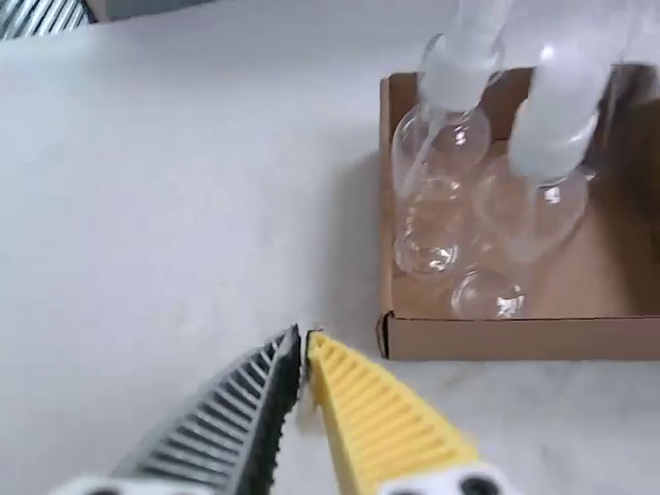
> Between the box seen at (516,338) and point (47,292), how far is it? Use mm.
268
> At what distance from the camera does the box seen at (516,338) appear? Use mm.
214
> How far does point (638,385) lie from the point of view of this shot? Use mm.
216
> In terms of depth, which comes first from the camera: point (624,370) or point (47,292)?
point (624,370)
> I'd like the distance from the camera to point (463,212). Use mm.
267
